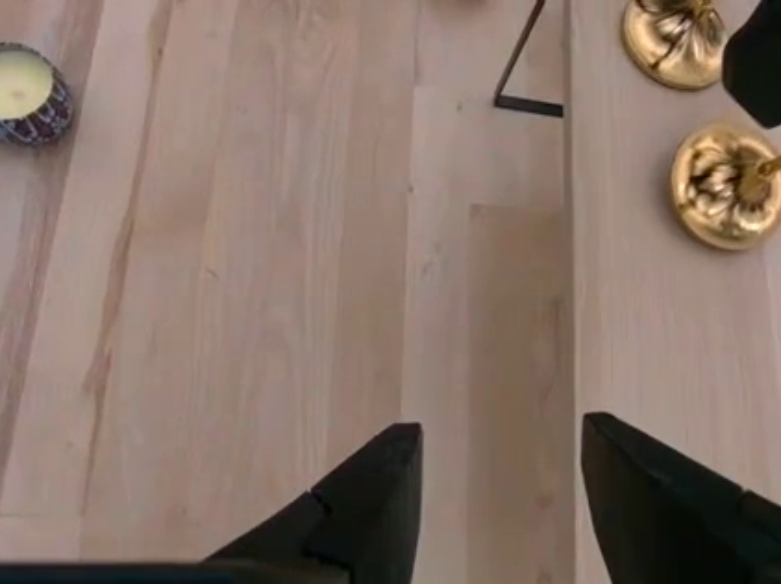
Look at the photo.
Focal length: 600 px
The left/right gap between the gripper fingers and the patterned candle tin located at <36, 130> measures 282 mm to the left.
For the jaws to reach the small candle located at <10, 85>, they need to travel 295 mm to the left, 74 mm up and 323 mm forward.
The camera depth at the patterned candle tin located at <36, 130> is 392 mm.
